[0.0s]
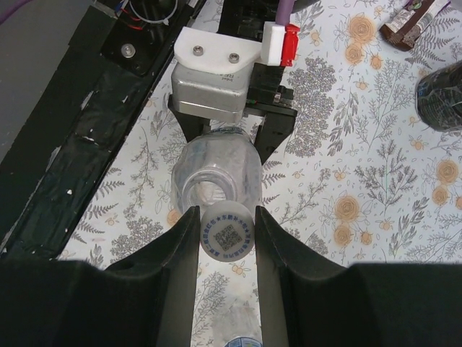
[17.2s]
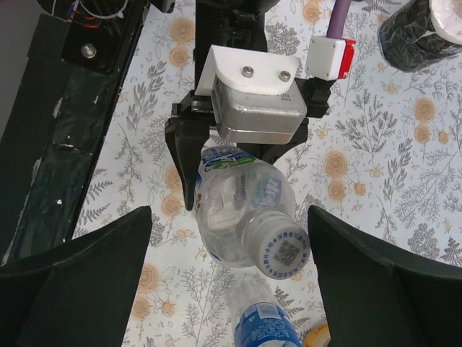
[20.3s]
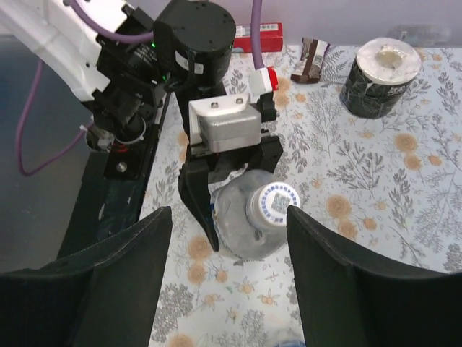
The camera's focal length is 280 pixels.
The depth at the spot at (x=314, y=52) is 0.593 metres.
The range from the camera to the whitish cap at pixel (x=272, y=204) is 0.180 metres.
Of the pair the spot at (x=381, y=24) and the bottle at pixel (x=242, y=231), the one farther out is the spot at (x=381, y=24).
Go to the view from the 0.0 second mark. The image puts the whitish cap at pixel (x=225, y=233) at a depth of 0.139 metres.
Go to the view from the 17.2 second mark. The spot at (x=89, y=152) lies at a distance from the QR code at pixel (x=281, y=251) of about 0.346 metres.
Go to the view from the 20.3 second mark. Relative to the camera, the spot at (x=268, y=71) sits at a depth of 0.209 metres.
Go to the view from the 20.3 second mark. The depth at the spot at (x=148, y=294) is 0.110 metres.
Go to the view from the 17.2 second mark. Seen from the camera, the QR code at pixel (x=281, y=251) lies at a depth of 0.137 metres.
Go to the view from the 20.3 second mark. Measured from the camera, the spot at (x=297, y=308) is 0.413 metres away.
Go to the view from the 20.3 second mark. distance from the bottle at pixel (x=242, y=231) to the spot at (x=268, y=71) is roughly 0.120 metres
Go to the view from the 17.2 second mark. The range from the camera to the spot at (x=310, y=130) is 0.433 metres.
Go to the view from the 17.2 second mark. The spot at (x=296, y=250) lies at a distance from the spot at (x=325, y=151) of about 0.326 metres.
